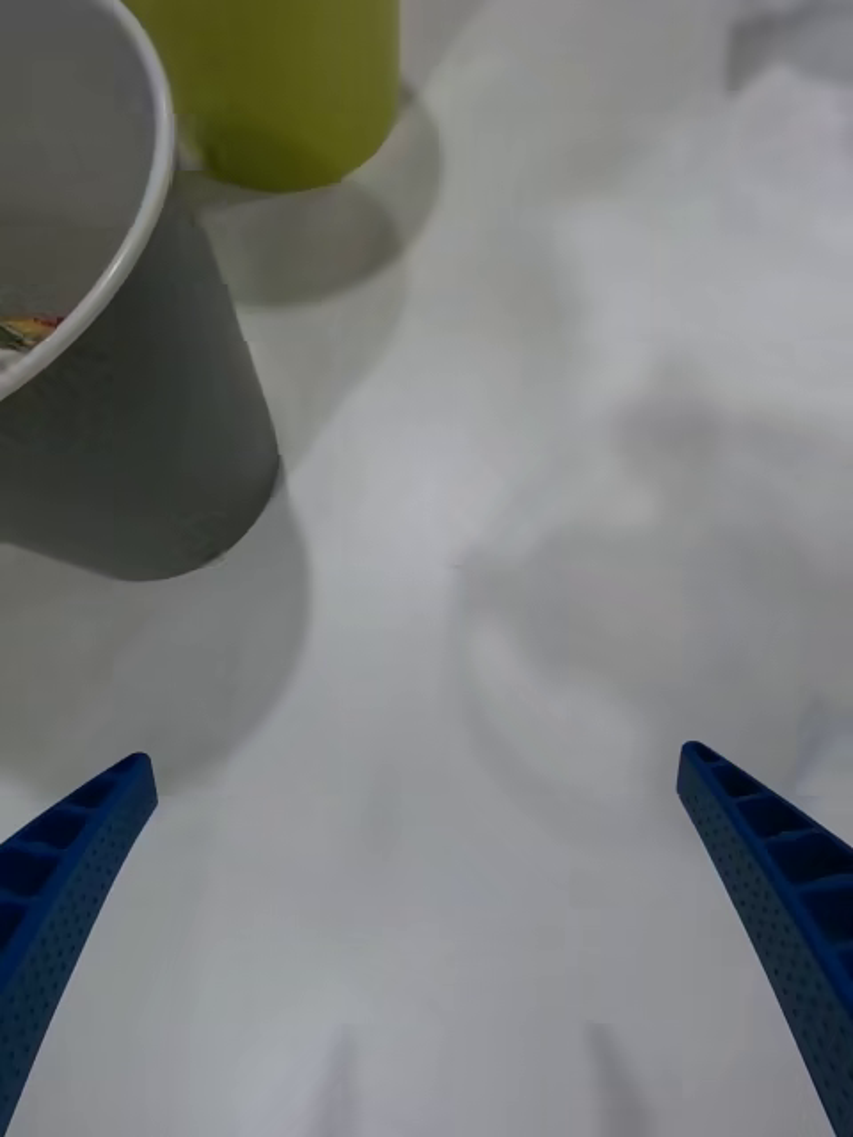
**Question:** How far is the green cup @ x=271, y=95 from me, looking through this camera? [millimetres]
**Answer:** 417 mm.

